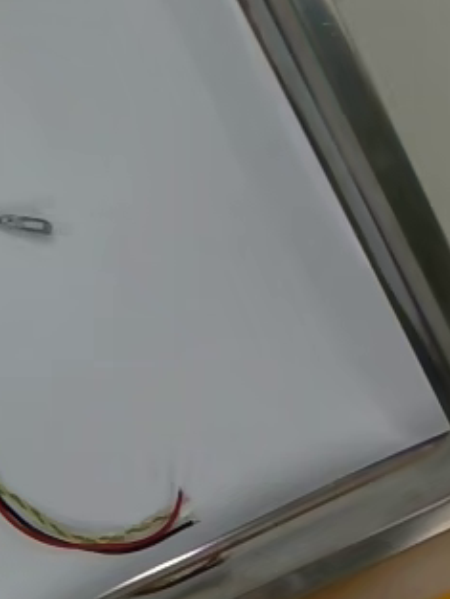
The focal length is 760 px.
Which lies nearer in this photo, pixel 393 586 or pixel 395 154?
pixel 395 154

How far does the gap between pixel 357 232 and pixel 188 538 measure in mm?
135

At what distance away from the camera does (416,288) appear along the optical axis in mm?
258

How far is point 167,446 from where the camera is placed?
0.289 m

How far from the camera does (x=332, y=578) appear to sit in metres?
0.258

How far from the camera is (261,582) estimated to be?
0.271 metres

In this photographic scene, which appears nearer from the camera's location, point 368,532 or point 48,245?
point 368,532

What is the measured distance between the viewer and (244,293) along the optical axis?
0.279 metres

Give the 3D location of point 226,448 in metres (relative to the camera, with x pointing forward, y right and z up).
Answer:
(0.287, 0.001, -0.057)

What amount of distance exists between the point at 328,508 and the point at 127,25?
0.187m

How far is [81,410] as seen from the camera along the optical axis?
29.0 cm

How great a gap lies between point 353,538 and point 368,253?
0.102 meters

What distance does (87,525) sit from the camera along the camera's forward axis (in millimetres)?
296

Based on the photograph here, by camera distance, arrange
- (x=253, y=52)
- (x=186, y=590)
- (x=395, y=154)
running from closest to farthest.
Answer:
(x=395, y=154)
(x=253, y=52)
(x=186, y=590)

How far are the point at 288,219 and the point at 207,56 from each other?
0.062 meters

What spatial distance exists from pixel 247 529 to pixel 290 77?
16.8 cm

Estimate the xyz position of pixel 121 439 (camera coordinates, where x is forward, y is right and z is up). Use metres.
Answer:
(0.290, -0.039, -0.054)

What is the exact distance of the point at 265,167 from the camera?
27.2cm

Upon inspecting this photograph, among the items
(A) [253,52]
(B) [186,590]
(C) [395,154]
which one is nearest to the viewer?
(C) [395,154]

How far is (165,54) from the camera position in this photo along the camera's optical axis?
271 millimetres

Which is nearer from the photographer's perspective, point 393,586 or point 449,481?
point 449,481

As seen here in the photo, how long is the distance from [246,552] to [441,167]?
0.527 ft

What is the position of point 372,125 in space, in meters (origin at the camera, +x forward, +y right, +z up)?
(0.241, 0.047, 0.055)
